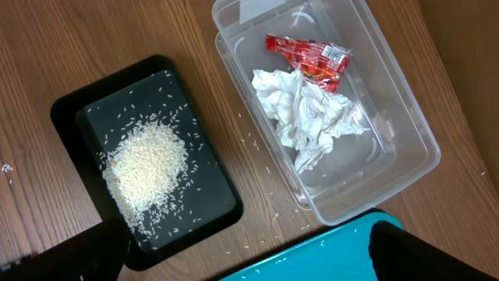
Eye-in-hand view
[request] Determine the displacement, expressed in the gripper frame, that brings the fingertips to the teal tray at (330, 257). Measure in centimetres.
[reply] 13.1 right, 28.3 down and 21.8 forward
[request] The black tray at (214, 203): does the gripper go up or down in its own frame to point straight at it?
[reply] down
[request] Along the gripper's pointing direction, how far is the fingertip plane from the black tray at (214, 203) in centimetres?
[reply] 24.8
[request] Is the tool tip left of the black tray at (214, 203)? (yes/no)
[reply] no
